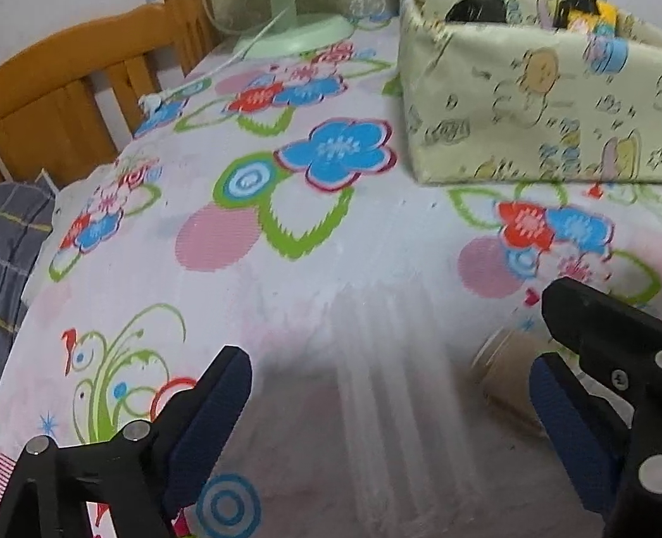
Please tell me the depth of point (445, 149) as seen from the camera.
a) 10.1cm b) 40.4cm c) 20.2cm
c
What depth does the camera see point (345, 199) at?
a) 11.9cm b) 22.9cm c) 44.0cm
b
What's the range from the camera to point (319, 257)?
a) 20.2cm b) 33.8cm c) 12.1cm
a
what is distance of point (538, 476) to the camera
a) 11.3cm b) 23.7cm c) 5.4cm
a
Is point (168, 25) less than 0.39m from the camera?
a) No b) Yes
a
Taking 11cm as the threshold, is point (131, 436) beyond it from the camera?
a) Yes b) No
b
